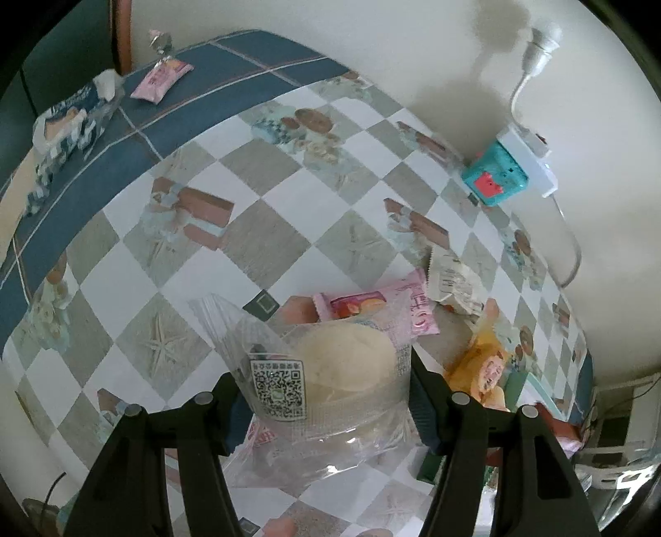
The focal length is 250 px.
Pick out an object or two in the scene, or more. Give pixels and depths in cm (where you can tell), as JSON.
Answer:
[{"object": "pink packet", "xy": [159, 78]}, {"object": "cream bun", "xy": [342, 364], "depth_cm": 9.0}, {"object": "blue-white tissue pack", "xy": [66, 123]}]

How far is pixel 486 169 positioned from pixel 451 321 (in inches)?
9.17

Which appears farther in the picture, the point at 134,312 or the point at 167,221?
the point at 167,221

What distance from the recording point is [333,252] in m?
0.231

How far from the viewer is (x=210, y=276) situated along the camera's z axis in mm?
191

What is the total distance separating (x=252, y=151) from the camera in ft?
0.770

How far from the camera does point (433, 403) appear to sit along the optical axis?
74 millimetres

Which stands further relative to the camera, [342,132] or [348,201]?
[342,132]

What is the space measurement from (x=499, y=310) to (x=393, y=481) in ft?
0.816

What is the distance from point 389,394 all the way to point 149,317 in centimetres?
18.4

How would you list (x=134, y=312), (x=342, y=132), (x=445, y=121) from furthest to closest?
(x=445, y=121) > (x=342, y=132) > (x=134, y=312)

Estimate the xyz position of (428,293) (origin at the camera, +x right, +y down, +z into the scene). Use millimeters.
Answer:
(97, 10, 238)

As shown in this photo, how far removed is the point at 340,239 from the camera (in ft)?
0.778

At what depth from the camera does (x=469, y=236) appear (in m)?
0.301

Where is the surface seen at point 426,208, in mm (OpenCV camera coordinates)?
(119, -92, 287)

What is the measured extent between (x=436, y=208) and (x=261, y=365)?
0.291 m

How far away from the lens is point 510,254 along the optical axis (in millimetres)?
328

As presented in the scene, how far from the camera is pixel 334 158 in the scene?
0.869ft
